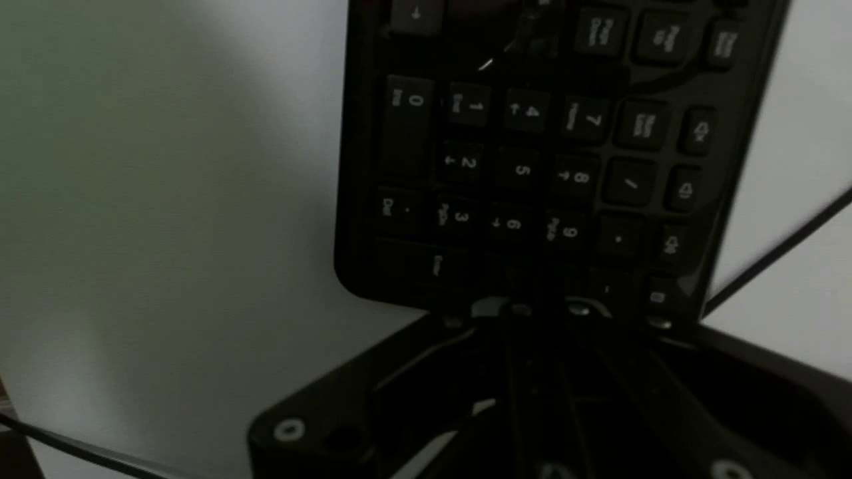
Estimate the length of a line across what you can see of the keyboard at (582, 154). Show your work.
Actual size ≈ 13.5 cm
Edges: (341, 140), (742, 164)
Size in the image = √((742 - 341)² + (164 - 140)²) = 402 px
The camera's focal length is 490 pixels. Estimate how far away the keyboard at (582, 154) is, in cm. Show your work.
Distance = focal length × actual size / size in the image = 490 × 13.5 / 402 = 16.5 cm
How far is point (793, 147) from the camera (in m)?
0.179
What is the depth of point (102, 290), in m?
0.205
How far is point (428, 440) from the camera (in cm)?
11.4
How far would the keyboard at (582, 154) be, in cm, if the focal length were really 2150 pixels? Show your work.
Distance = focal length × actual size / size in the image = 2150 × 13.5 / 402 = 72.2 cm
